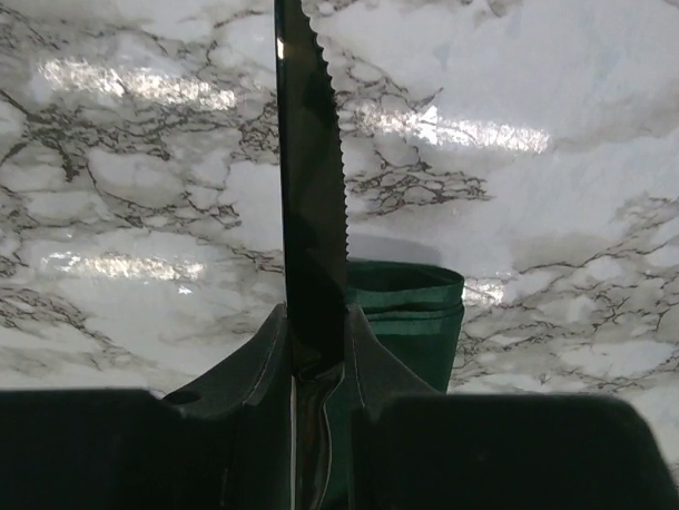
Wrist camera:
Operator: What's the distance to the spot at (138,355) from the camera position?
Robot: ~218 millimetres
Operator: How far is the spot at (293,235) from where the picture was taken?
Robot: ~111 millimetres
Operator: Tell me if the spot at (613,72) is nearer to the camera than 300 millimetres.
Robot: yes
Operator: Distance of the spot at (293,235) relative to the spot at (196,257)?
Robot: ~111 millimetres
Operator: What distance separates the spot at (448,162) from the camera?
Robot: ~209 millimetres
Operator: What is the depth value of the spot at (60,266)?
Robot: ~200 millimetres
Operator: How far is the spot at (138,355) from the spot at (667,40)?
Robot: ~298 millimetres
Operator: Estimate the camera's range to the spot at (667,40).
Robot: ~205 millimetres
